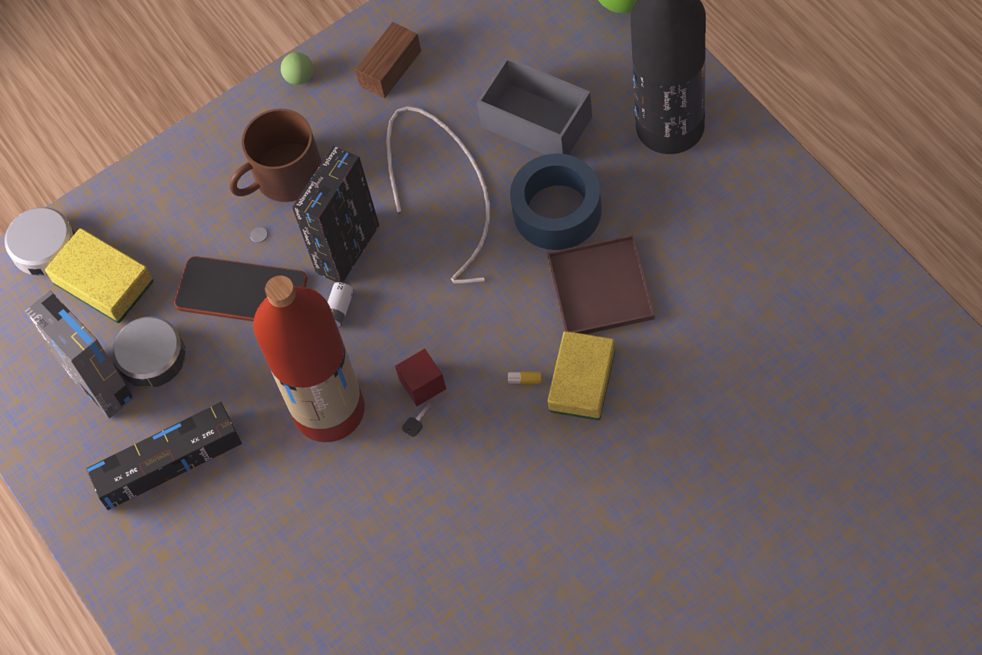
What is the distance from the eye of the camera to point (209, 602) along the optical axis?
2208 mm

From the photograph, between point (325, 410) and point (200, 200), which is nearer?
point (325, 410)

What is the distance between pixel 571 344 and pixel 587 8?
51.4cm

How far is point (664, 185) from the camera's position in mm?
2402

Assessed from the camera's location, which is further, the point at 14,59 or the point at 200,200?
the point at 14,59

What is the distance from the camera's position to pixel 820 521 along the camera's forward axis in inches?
85.90

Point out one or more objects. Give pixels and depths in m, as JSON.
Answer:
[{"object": "bin", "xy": [534, 108], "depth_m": 2.469}]

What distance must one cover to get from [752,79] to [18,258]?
1.519 m

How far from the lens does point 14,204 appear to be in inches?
136.01

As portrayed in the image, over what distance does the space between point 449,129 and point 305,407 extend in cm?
46.7

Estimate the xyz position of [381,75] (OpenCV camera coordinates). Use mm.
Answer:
(-141, -326, 2470)

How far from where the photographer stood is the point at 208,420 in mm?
2270

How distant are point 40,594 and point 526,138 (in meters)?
1.234

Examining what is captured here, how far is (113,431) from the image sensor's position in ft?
7.610

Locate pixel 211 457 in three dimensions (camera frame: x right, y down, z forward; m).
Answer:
(-0.335, 0.156, 2.286)

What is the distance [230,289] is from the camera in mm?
2384

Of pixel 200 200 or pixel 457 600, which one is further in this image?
pixel 200 200

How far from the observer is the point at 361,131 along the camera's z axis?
2482mm
